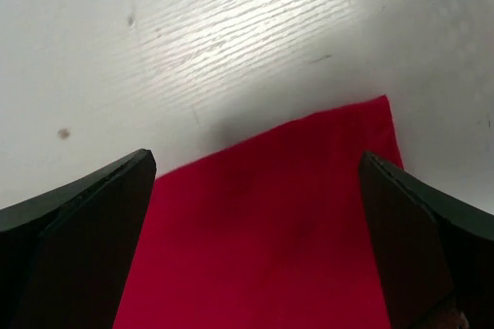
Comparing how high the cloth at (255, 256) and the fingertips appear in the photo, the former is lower.
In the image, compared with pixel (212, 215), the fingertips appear higher.
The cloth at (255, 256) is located 8.2 cm from the end effector's fingertips.
